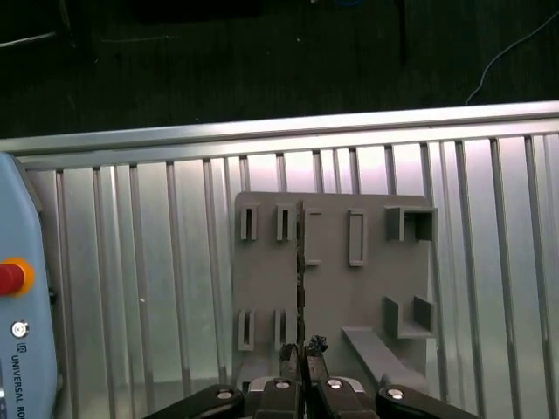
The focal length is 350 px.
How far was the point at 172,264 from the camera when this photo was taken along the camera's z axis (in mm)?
369

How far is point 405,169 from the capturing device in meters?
0.38

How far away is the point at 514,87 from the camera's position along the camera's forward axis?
49.16 inches

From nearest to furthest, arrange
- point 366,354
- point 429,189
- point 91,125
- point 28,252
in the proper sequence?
point 366,354
point 28,252
point 429,189
point 91,125

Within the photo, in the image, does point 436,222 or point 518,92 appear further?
point 518,92

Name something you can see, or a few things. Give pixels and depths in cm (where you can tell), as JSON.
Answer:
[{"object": "grey plate", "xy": [336, 296], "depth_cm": 36.7}, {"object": "ram", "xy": [300, 261]}]

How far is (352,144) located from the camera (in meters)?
0.38

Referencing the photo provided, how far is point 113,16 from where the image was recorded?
3.927 ft

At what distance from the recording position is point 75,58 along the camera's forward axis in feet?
3.90

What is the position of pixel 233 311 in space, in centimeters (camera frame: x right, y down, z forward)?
(-4.7, 10.3, 36.6)

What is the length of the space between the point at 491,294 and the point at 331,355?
0.19 m

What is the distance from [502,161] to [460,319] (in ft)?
0.60

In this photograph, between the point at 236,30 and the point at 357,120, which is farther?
the point at 236,30

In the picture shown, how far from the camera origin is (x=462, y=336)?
377 millimetres

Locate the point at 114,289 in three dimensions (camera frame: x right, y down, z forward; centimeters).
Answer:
(-17.4, 8.0, 36.7)

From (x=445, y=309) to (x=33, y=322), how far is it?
1.375ft

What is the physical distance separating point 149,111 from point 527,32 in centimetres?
139.5

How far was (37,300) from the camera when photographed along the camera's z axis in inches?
12.81
